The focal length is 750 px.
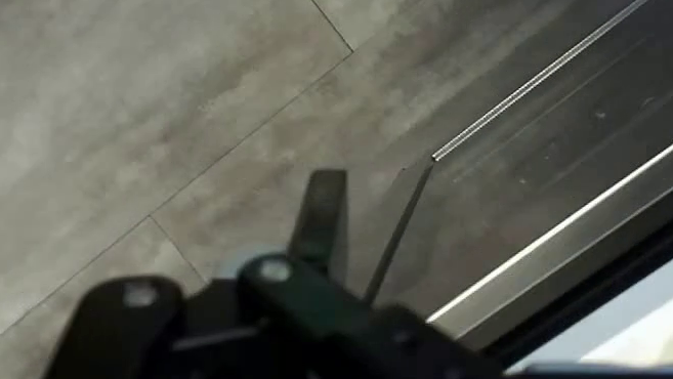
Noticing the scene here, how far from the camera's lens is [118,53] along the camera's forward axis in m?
1.284

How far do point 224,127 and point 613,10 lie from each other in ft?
2.144

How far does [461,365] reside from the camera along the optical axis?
0.089m

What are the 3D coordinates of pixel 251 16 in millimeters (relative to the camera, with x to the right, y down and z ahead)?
(-137, -281, 1216)

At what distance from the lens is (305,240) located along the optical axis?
129 millimetres

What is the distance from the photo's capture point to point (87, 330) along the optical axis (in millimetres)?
105

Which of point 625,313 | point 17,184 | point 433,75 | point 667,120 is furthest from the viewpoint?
point 17,184

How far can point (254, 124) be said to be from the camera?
126.3 cm

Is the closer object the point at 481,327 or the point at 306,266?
the point at 306,266

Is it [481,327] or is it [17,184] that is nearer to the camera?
[481,327]

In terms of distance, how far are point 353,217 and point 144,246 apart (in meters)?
0.379

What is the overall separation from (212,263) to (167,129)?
0.246m

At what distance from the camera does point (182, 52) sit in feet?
4.125

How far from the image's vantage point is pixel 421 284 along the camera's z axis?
0.477 m

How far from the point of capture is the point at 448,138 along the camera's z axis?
119.8 cm

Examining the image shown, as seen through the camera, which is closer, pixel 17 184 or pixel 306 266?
pixel 306 266

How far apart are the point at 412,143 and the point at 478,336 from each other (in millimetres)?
829

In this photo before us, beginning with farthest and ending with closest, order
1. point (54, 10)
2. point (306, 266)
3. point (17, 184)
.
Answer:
point (17, 184)
point (54, 10)
point (306, 266)

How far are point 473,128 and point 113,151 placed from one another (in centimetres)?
64.2

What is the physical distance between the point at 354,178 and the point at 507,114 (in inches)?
14.81

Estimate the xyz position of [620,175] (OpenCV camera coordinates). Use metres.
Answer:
(0.144, -0.007, 0.371)

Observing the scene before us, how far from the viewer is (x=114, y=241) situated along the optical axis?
54.19 inches

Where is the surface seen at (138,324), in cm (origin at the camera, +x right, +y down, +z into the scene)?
(-2.6, 1.8, 10.6)
